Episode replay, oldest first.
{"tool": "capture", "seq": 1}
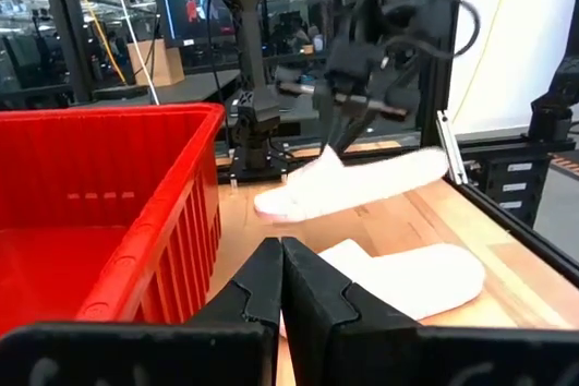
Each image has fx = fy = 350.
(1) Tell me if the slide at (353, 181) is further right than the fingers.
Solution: Yes
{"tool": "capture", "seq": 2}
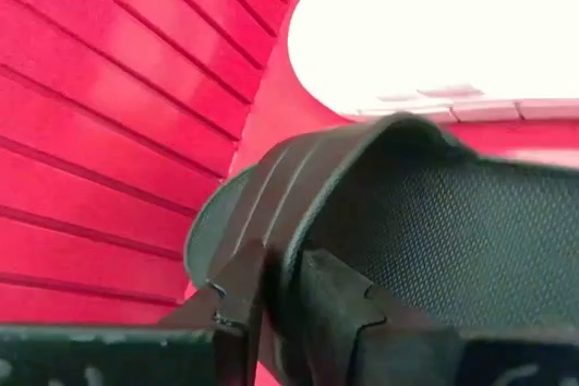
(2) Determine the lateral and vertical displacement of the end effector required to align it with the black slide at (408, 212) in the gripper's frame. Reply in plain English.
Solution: You'd go 5.3 centimetres right and 0.1 centimetres up.
